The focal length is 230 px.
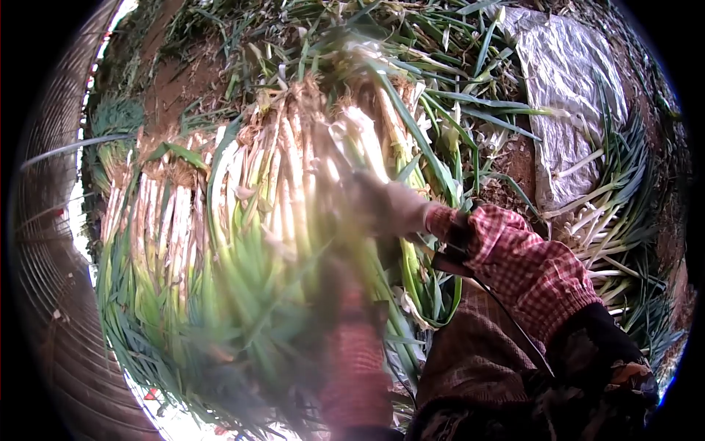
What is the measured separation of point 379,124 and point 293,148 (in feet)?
0.76

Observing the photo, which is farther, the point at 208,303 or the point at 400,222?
the point at 208,303

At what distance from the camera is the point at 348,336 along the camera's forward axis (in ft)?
1.08

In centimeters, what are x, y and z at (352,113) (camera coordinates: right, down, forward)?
(-1.7, -25.8, 43.4)

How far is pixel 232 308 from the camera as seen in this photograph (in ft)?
1.45

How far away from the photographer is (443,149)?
78.9 centimetres

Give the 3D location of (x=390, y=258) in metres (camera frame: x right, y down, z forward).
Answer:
(0.068, 0.054, 0.509)

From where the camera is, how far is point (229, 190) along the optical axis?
0.46m

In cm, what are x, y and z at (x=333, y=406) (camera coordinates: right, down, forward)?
(-4.2, 27.2, 28.2)

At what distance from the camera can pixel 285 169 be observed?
47.4 cm

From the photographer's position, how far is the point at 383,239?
1.666ft

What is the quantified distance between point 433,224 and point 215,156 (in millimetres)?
513

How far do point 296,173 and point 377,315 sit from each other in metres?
0.33

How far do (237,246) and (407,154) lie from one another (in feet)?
1.48

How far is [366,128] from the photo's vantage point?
435 millimetres

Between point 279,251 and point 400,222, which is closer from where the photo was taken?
point 400,222

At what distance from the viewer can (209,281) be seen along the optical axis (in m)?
0.46

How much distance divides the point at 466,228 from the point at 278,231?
0.37m

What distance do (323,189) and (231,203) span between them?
0.731 feet

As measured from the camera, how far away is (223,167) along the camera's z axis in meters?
0.46
